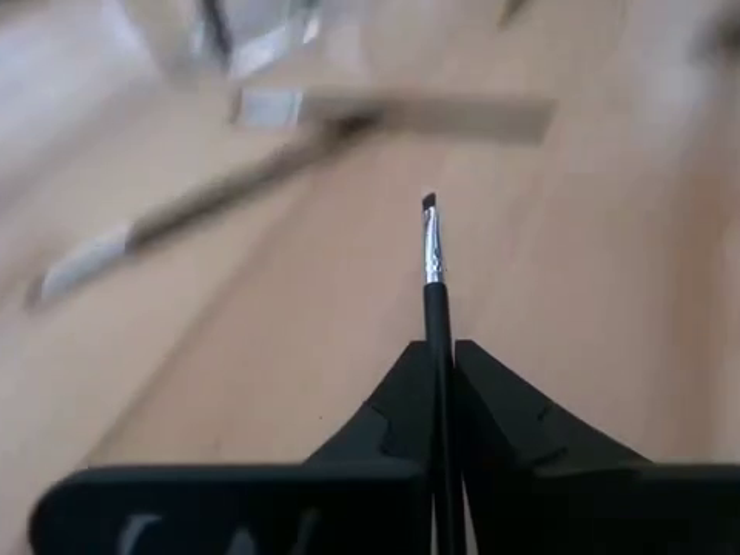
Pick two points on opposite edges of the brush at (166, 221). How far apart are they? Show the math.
Physical span ≈ 15.0 cm
Edge pixels: (28, 293), (380, 111)
Apparent span = √((380 - 28)² + (293 - 111)²) = 396 px
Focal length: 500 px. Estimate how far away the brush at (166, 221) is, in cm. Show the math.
Depth = focal length · physical span / apparent span = 500 · 15.0 / 396 = 18.9 cm
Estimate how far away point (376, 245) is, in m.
0.165
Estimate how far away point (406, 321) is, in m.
0.144
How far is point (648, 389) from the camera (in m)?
0.122
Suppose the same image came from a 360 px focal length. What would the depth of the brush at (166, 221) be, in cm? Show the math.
Depth = focal length · physical span / apparent span = 360 · 15.0 / 396 = 13.6 cm
